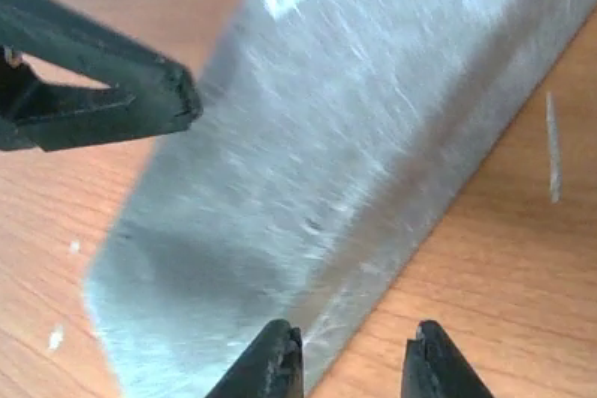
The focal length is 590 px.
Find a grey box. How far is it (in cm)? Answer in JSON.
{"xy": [392, 118], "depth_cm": 10.9}
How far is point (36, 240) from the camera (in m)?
0.266
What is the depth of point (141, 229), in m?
0.152
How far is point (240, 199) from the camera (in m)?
0.131
